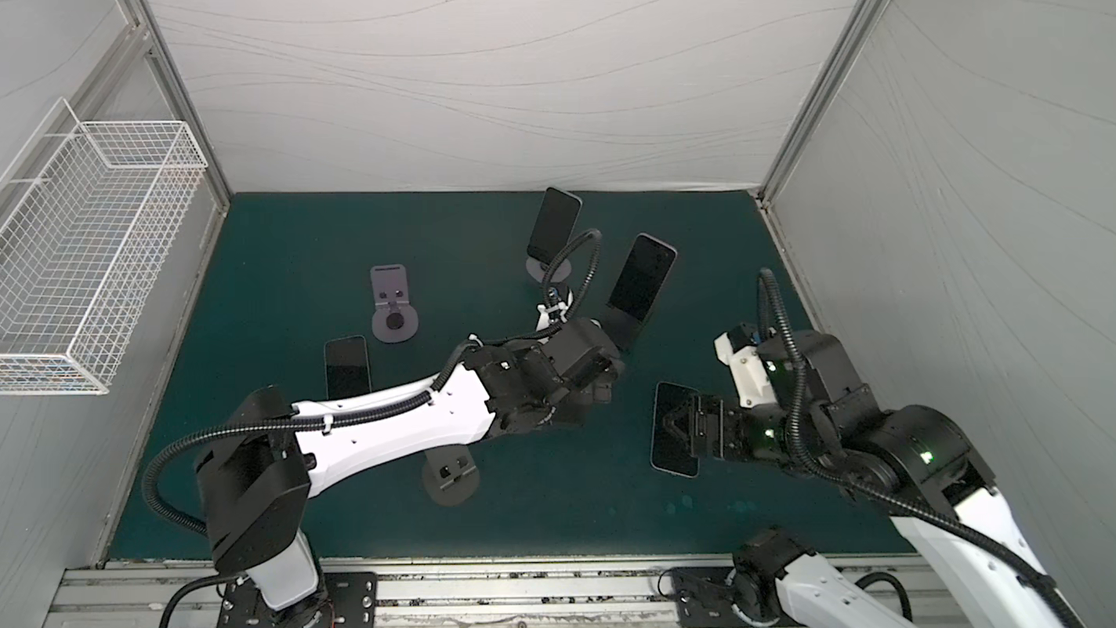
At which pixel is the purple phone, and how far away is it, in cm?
(638, 290), 98.0 cm
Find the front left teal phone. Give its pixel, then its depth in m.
(672, 428), 0.665 m
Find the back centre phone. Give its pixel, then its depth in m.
(557, 215), 1.013 m
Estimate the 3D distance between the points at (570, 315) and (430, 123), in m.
0.637
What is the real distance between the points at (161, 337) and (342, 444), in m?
0.752
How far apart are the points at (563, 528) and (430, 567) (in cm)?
19.5
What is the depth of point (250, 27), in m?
0.965
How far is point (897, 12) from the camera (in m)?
0.914
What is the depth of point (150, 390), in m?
0.990
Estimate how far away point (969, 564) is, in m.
0.410
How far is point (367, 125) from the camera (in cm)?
112.8
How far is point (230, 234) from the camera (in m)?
1.206
